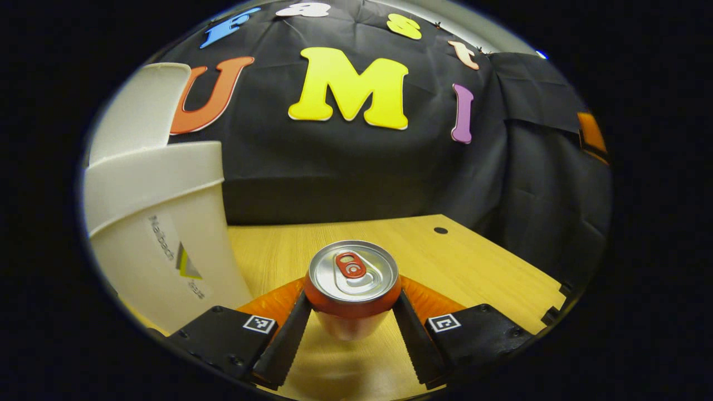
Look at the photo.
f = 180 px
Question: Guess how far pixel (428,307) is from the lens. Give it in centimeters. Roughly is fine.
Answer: Close to 8 centimeters.

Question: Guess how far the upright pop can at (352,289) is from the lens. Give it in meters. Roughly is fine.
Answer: It's 0.10 meters away.

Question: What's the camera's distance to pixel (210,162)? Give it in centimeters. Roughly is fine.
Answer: Estimated at 12 centimeters.

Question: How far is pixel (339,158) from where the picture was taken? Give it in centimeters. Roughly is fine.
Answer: The camera is 48 centimeters from pixel (339,158).

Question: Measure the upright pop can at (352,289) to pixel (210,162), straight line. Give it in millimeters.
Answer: approx 168 millimeters

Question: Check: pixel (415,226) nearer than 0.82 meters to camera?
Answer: yes

